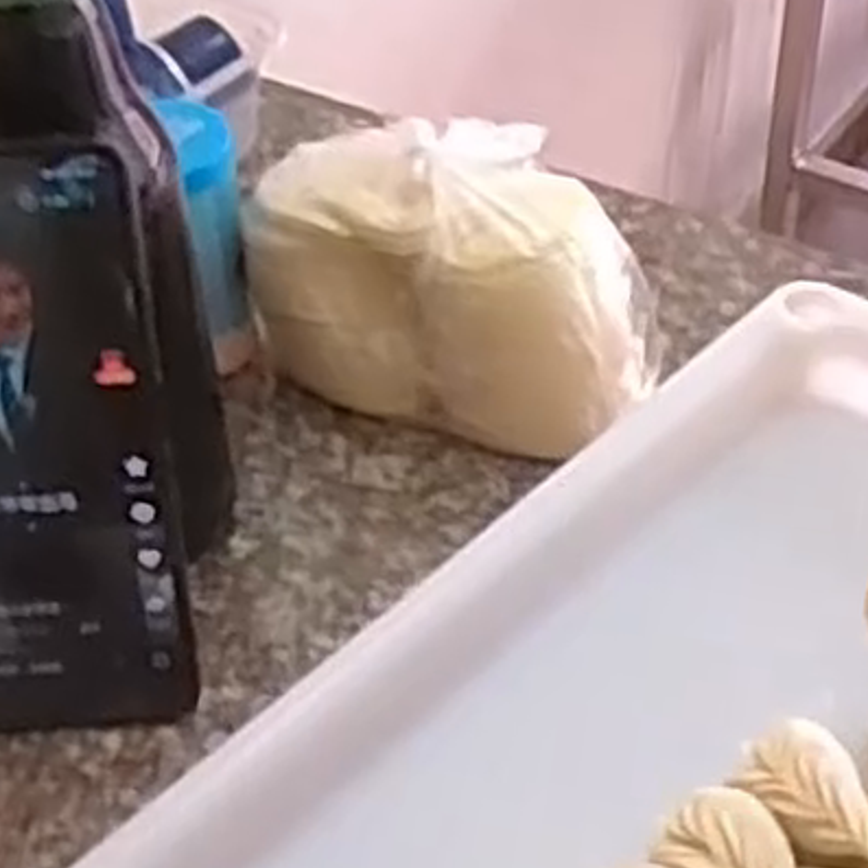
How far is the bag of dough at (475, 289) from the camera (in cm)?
53.9
